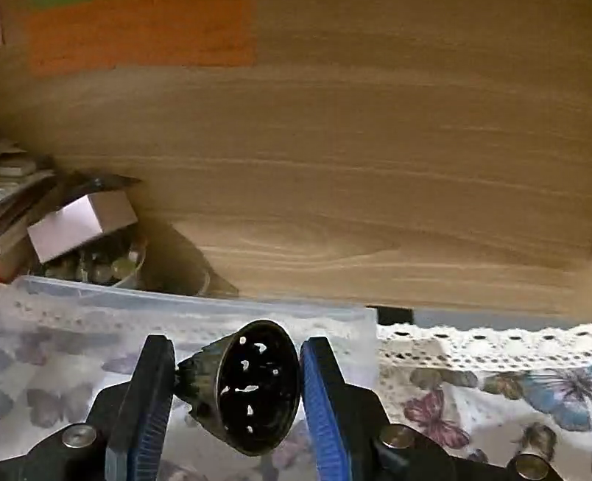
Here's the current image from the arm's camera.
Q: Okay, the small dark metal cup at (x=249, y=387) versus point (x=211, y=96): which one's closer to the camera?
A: small dark metal cup at (x=249, y=387)
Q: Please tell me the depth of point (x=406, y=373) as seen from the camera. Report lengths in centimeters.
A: 32.6
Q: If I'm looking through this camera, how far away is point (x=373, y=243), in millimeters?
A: 395
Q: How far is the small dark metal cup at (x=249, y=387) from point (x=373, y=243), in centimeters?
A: 29.5
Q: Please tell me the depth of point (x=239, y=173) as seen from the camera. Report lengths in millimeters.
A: 376
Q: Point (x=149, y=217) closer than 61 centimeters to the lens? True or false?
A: True
